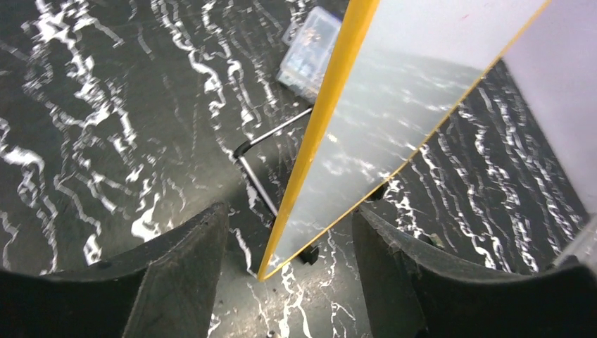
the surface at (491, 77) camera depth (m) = 0.681
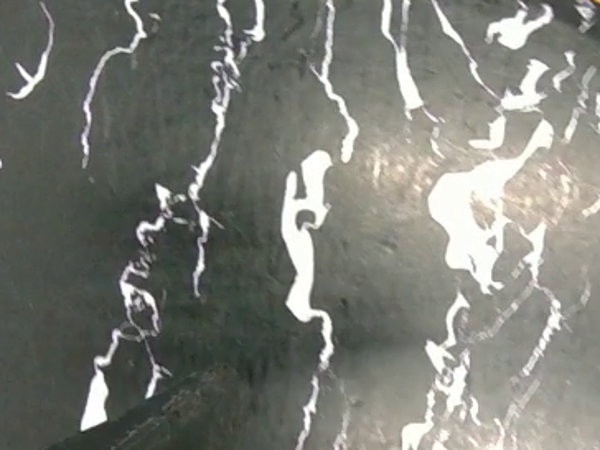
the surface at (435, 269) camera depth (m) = 0.227
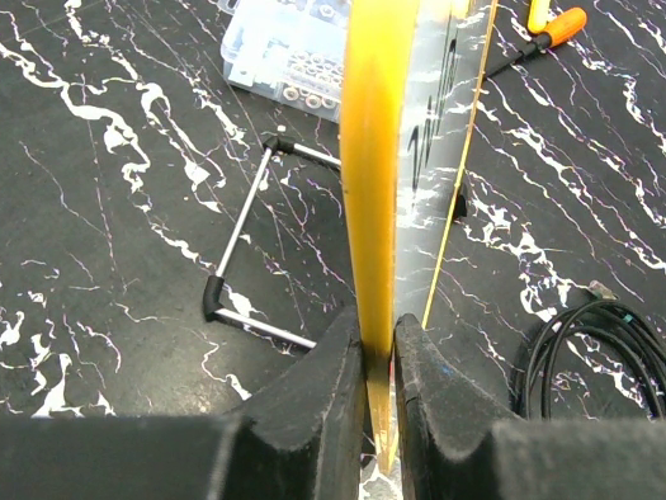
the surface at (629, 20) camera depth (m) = 0.636
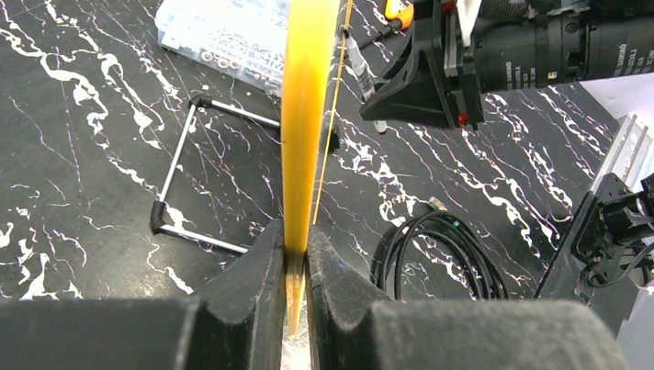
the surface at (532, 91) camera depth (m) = 0.685
